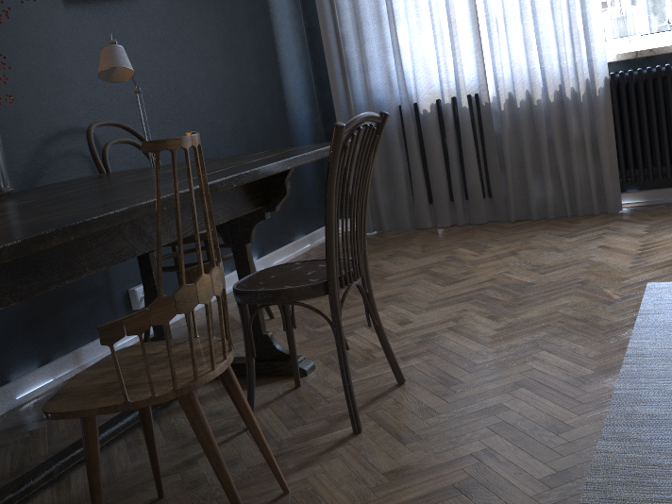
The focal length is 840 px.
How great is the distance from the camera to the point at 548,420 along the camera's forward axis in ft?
6.81

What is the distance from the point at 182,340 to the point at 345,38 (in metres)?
3.30

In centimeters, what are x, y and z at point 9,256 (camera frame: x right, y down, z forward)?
(-55, 1, 144)

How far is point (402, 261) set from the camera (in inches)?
164

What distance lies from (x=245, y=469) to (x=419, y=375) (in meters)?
0.67

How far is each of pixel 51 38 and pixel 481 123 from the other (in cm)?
238

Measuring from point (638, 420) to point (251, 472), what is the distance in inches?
37.4

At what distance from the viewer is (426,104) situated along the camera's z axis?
4.75 meters

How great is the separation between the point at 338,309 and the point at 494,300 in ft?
3.82

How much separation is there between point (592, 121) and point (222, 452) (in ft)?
9.83

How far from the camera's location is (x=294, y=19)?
16.5ft

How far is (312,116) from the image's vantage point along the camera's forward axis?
518cm

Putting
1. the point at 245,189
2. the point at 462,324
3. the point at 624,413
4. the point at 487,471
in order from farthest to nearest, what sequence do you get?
the point at 462,324 → the point at 245,189 → the point at 624,413 → the point at 487,471

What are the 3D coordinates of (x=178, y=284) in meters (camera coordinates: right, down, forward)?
(-0.66, 0.14, 3.57)

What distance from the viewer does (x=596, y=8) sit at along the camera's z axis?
4.25m

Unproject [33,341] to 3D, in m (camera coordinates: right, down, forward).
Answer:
(-1.09, 0.32, 3.10)

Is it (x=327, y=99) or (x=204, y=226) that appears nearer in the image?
(x=204, y=226)

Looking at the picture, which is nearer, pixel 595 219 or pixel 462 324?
pixel 462 324

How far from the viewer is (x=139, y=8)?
3754 mm

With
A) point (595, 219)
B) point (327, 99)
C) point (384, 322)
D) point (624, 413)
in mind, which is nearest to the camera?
point (624, 413)

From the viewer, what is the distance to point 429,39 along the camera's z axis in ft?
15.4

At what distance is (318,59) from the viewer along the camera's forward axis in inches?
203

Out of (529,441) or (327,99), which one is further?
(327,99)
